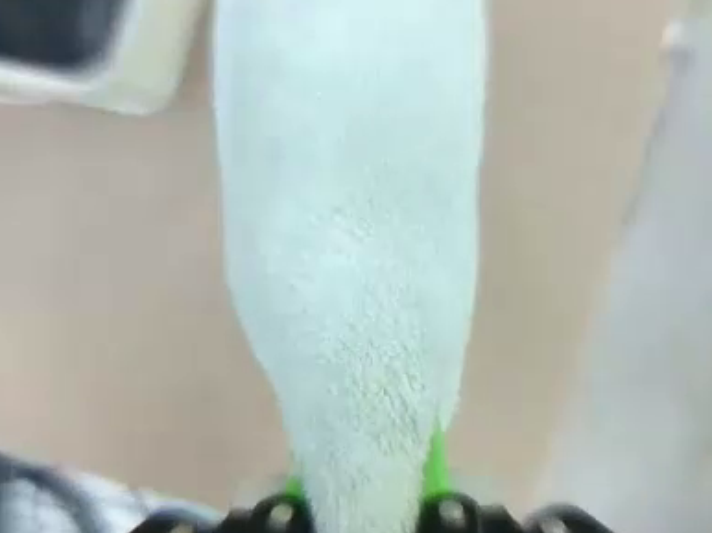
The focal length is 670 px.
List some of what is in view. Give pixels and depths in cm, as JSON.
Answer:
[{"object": "grey-green towel", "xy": [347, 152], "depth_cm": 13.4}]

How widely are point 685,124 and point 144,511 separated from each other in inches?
55.61

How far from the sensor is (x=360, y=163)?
0.134m

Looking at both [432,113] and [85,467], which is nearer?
[432,113]

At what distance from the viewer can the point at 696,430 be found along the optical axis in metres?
1.544

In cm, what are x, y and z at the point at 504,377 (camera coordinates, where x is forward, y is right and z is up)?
(52.1, 11.8, -8.9)

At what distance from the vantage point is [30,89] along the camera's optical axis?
1.242 ft

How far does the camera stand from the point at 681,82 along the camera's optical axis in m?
1.429

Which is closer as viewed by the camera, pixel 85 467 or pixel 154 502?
pixel 85 467

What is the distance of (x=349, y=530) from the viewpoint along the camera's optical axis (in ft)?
0.343

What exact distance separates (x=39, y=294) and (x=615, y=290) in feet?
4.284

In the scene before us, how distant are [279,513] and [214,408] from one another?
41.6cm

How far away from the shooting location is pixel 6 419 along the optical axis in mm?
492

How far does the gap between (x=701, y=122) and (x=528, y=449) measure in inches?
49.28

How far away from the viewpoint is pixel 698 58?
4.676ft

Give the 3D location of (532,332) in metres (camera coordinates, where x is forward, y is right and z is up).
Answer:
(0.519, 0.140, -0.053)

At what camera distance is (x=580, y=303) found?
0.520 metres

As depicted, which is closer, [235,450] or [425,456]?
[425,456]
